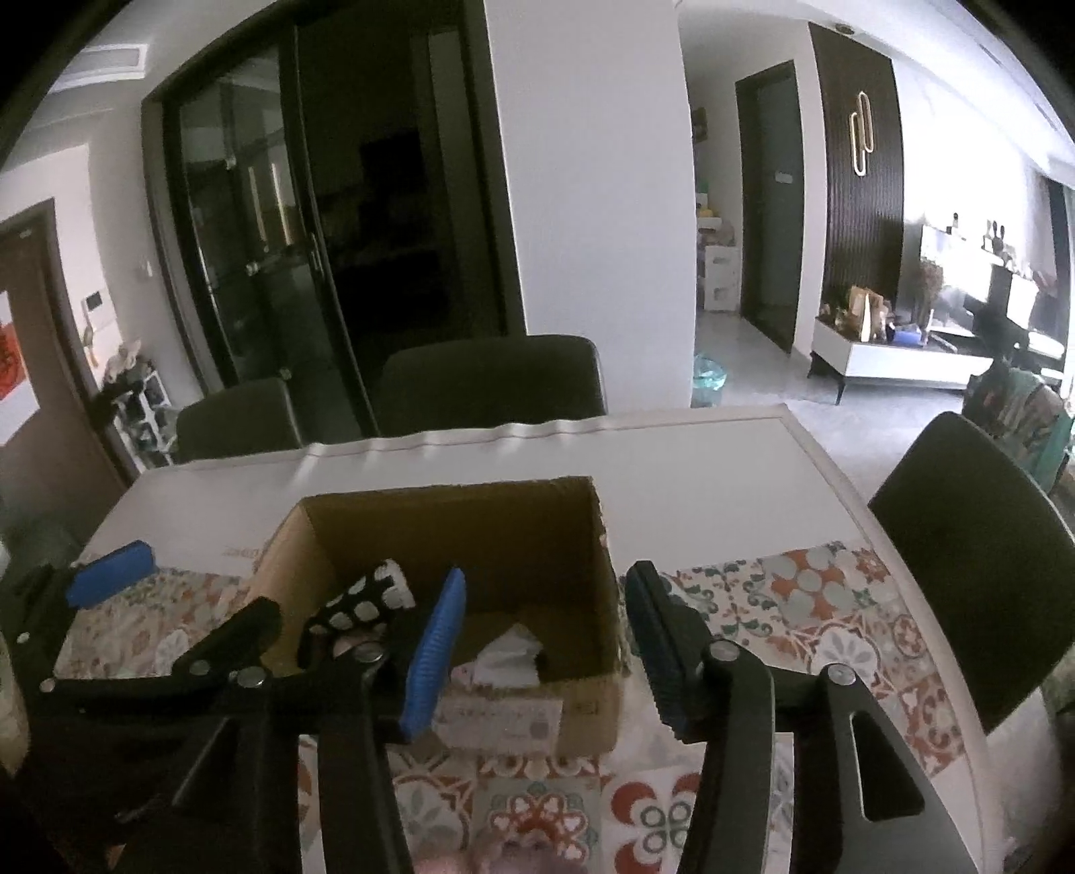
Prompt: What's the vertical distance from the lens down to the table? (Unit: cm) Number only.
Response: 33.5

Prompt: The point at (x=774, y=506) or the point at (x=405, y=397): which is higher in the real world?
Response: point at (x=405, y=397)

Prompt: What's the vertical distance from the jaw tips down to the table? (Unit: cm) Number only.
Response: 22.6

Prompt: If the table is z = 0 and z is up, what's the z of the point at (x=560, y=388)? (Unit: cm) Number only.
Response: 3.4

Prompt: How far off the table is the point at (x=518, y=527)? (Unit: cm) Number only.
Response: 11.9

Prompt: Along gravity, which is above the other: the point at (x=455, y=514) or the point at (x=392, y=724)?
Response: point at (x=392, y=724)

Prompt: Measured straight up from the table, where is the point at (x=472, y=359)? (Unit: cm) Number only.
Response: 8.3

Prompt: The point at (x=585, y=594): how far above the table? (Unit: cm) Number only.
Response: 3.5

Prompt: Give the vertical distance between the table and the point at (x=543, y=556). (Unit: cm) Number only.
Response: 8.7

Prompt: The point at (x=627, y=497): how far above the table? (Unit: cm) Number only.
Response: 0.0

